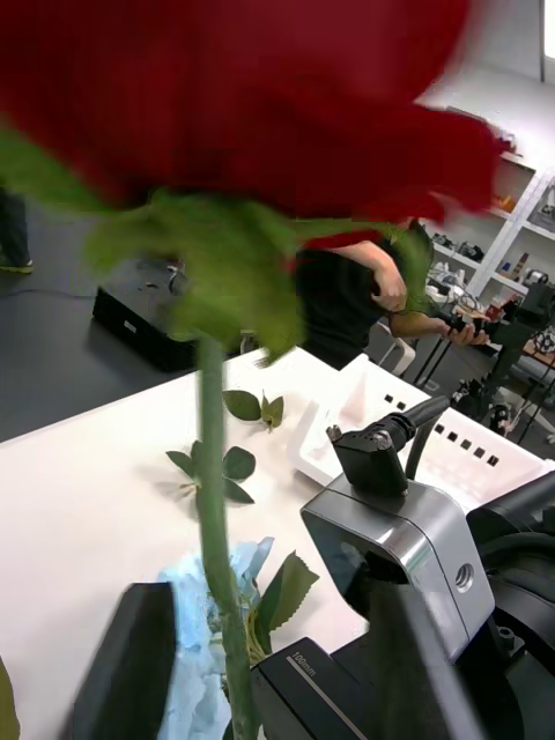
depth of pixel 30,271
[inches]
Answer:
104
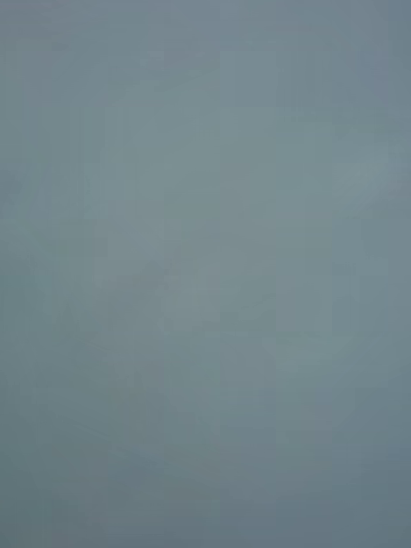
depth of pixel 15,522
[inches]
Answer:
4
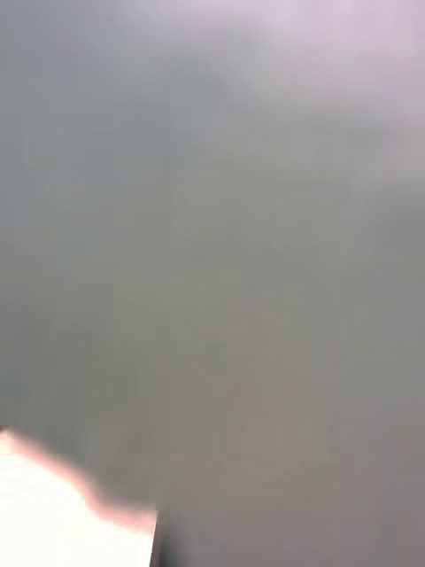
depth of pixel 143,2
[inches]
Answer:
8
